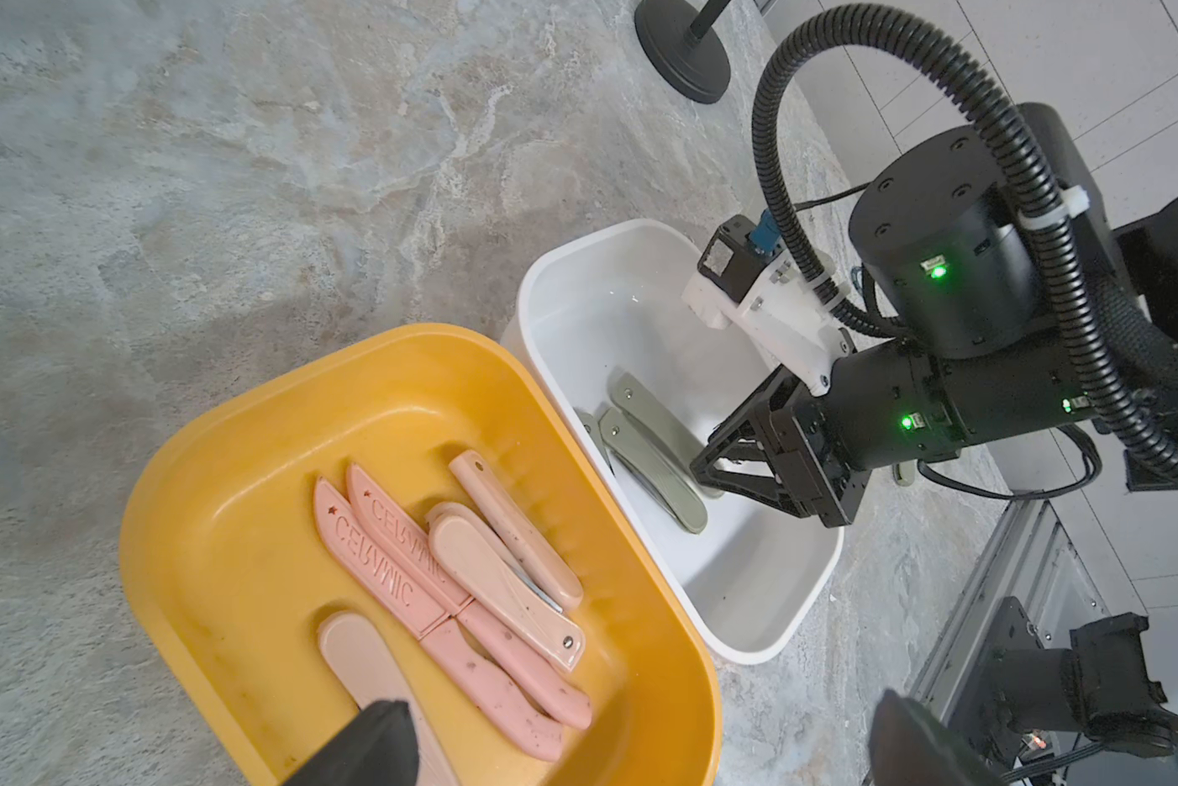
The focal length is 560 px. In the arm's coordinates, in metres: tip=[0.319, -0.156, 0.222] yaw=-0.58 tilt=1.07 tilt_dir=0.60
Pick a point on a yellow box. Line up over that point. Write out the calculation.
Yellow box: at (235, 581)
Spot straight below the gripper: (386, 707)
Offset right in the image ≈ -0.068 m
Offset up in the image ≈ 0.043 m
Image right, in the arm's axes = (cos(yaw), sin(yaw)) = (cos(-0.58), sin(-0.58)) = (0.836, -0.548)
Image up, in the arm's axes = (-sin(yaw), cos(yaw)) = (0.548, 0.836)
Move = offset right × image right + offset up × image up = -0.068 × (0.836, -0.548) + 0.043 × (0.548, 0.836) = (-0.033, 0.073) m
Goal = tip + move = (0.319, -0.156) + (-0.033, 0.073) = (0.286, -0.083) m
Distance to move = √((-0.033)² + 0.073²) = 0.080 m
Lined up before the move (within 0.02 m)? 0.080 ≥ 0.02, so no
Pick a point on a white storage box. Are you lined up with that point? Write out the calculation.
White storage box: at (599, 319)
Spot straight below the gripper: (386, 707)
Offset right in the image ≈ 0.092 m
Offset up in the image ≈ 0.221 m
Image right, in the arm's axes = (cos(yaw), sin(yaw)) = (cos(-0.58), sin(-0.58)) = (0.836, -0.548)
Image up, in the arm's axes = (-sin(yaw), cos(yaw)) = (0.548, 0.836)
Move = offset right × image right + offset up × image up = 0.092 × (0.836, -0.548) + 0.221 × (0.548, 0.836) = (0.198, 0.134) m
Goal = tip + move = (0.319, -0.156) + (0.198, 0.134) = (0.517, -0.022) m
Distance to move = √(0.198² + 0.134²) = 0.239 m
Lined up (within 0.02 m)? 0.239 ≥ 0.02, so no
